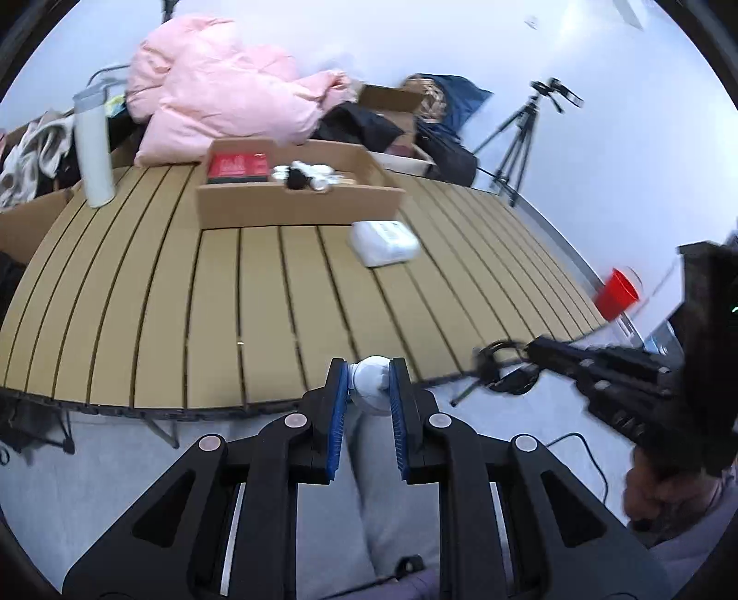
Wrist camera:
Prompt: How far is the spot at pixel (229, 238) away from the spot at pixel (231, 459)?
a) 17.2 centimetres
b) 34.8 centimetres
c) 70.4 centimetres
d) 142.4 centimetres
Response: b

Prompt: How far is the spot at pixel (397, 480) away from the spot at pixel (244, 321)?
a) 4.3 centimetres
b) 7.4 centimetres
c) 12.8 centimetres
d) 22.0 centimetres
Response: d

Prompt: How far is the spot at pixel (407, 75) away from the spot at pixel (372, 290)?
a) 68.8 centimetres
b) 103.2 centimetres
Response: b

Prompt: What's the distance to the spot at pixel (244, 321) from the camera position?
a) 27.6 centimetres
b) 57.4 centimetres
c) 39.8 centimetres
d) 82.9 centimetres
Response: a

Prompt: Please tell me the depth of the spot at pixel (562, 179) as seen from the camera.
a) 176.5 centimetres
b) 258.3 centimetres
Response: a

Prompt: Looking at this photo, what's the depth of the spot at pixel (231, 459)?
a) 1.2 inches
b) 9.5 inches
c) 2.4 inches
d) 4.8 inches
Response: c

